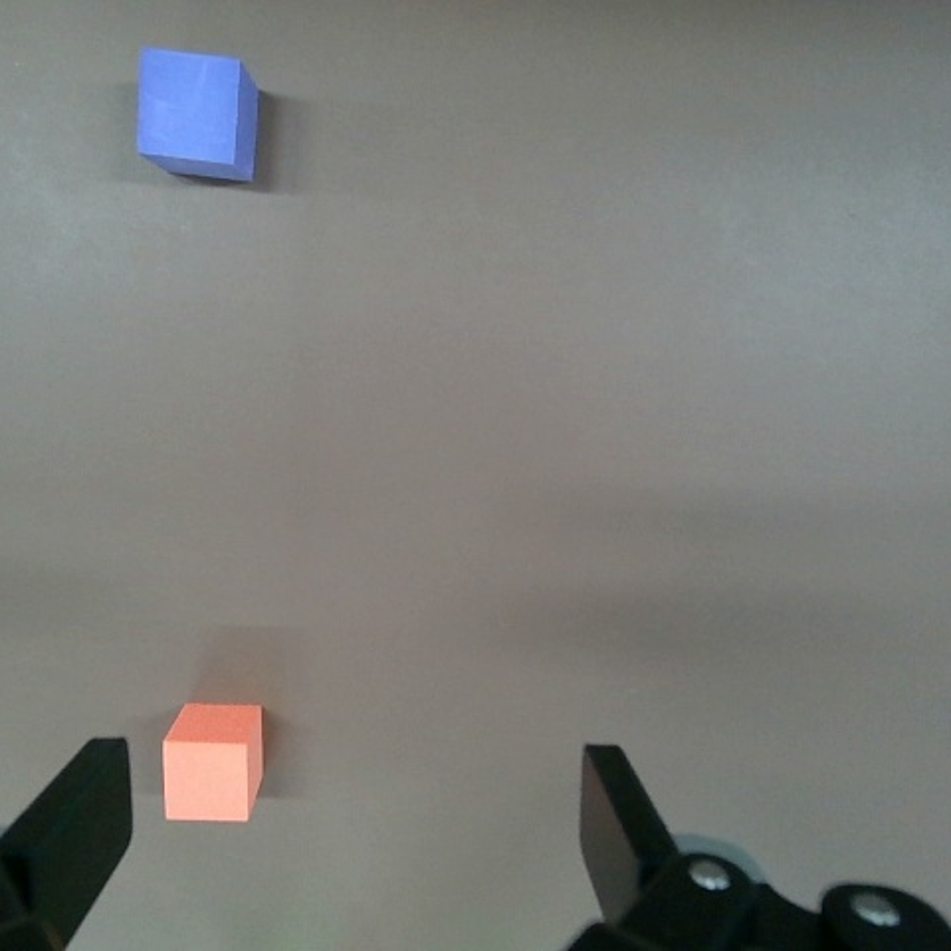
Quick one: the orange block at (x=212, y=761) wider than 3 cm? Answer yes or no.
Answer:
yes
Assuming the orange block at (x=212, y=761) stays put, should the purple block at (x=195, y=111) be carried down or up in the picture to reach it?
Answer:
down
